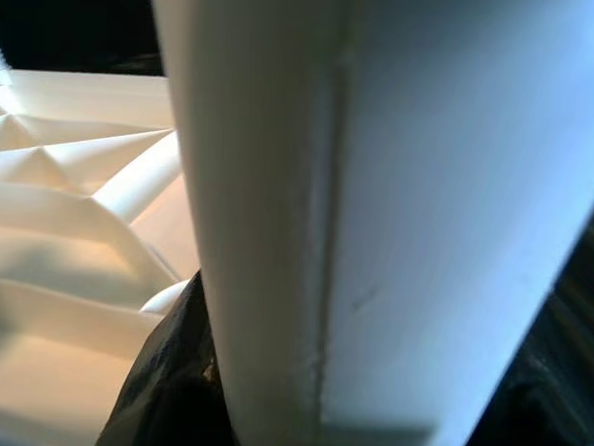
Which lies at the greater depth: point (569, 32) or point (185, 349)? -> Point (185, 349).
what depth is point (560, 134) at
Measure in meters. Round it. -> 0.05 m.
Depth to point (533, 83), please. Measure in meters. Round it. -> 0.04 m.
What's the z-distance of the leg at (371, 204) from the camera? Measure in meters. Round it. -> 0.05 m.
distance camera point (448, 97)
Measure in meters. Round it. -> 0.04 m.
